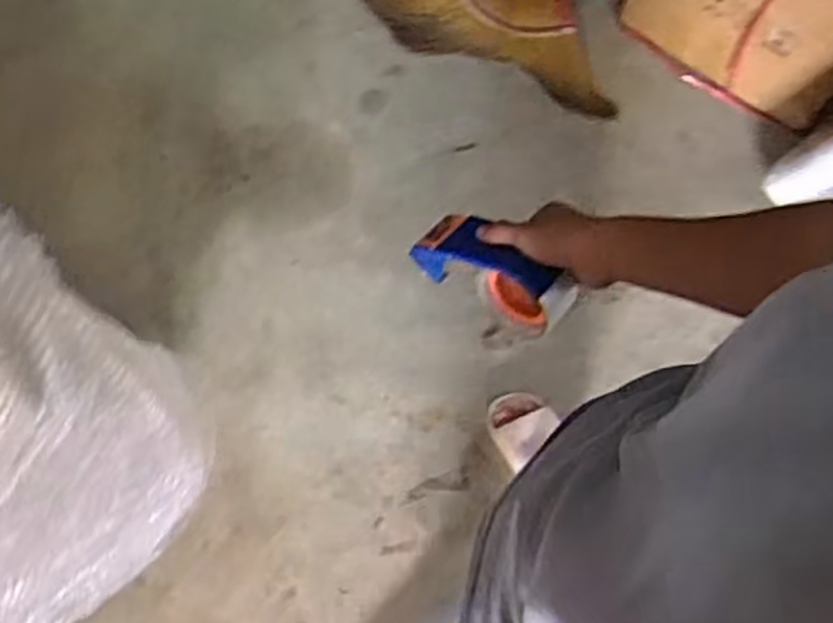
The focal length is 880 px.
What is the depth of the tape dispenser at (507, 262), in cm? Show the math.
Endpoints: (424, 235), (577, 296)
Actual size ≈ 15.5 cm
Size in pixels = sqrt((577 - 424)^2 + (296 - 235)^2) = 165 px
Distance from the camera = focal length * actual size / size in pixels = 880 * 15.5 / 165 = 82.7 cm
